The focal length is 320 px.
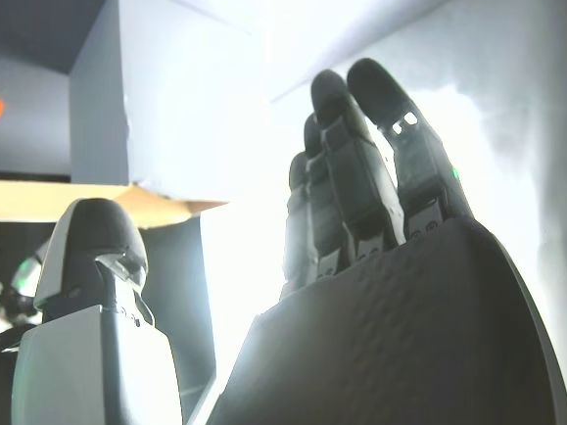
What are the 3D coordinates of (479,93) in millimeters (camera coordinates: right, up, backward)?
(178, 108, -280)

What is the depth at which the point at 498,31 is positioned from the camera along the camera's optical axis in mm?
275

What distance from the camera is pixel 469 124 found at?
0.928ft

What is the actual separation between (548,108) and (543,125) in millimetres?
16

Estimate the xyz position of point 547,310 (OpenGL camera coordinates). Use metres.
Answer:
(0.227, -0.085, -0.255)

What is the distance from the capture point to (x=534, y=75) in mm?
253

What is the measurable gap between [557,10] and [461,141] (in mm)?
136

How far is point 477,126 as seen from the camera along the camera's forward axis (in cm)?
27.8

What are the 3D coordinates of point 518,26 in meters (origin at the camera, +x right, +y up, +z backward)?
(0.205, 0.163, -0.265)

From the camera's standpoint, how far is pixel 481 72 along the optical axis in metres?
0.281

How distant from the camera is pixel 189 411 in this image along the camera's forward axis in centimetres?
57.3

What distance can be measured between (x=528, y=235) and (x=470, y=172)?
0.235 feet

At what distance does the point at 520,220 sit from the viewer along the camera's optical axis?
257mm

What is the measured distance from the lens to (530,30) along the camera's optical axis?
259 millimetres

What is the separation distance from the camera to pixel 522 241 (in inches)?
10.13
